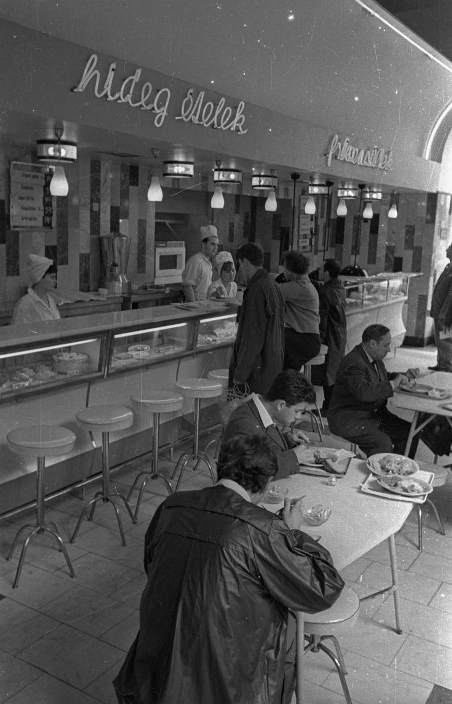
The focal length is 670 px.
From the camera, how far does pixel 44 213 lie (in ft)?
17.2

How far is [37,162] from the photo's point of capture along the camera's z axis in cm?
449

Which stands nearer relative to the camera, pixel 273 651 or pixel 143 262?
pixel 273 651

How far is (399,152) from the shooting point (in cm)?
349

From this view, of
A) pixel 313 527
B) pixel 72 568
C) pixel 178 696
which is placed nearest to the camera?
pixel 178 696

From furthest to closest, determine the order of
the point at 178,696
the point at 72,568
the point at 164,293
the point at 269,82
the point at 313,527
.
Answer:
the point at 164,293 > the point at 269,82 > the point at 72,568 > the point at 313,527 > the point at 178,696

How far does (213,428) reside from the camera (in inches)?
184

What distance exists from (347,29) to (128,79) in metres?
1.08

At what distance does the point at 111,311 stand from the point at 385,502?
3654mm

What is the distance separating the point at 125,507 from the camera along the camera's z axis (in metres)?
3.58

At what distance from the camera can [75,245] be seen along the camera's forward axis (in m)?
5.78

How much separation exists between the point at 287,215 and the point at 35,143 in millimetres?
1611

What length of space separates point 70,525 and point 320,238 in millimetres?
2235

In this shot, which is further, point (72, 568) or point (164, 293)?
point (164, 293)

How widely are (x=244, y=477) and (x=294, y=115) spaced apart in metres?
2.82

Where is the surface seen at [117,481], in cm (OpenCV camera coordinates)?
(-63, 76, 389)

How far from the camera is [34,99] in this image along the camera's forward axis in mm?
2975

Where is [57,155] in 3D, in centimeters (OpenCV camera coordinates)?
(-92, -107, 363)

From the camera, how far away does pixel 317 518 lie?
204 centimetres

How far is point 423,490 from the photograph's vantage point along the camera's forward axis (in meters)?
2.33

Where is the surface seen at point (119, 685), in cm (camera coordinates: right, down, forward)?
(-27, 83, 166)

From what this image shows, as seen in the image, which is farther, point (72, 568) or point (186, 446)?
point (186, 446)

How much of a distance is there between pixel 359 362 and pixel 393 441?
0.61 metres
